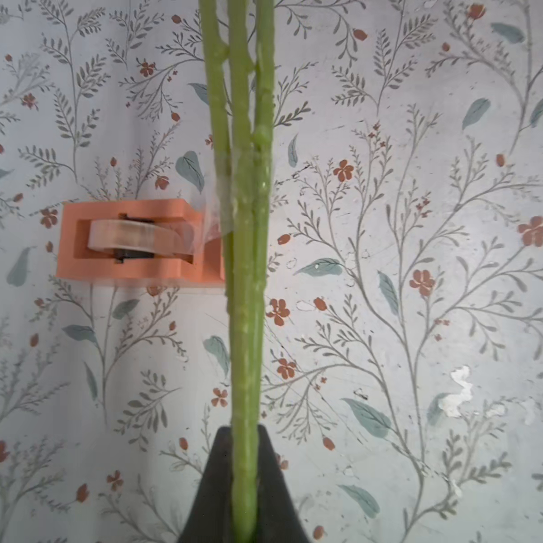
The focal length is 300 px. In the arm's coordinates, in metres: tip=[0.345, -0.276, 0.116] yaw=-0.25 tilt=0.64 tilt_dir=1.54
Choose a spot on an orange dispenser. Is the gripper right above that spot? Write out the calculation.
Orange dispenser: at (126, 244)
Spot straight below the gripper: (276, 376)
Offset right in the picture ≈ -0.071 m
Offset up in the picture ≈ 0.072 m
Picture right, in the arm's axes = (cos(yaw), sin(yaw)) = (cos(-0.25), sin(-0.25)) = (0.969, -0.247)
Picture up, in the arm's axes = (-sin(yaw), cos(yaw)) = (0.247, 0.969)
Move = offset right · picture right + offset up · picture up = -0.071 · (0.969, -0.247) + 0.072 · (0.247, 0.969) = (-0.051, 0.087) m
Target = tip + move = (0.345, -0.276) + (-0.051, 0.087) = (0.294, -0.189) m
Length of the move = √((-0.051)² + 0.087²) = 0.101 m
Lined up (within 0.02 m)? 0.101 ≥ 0.02, so no
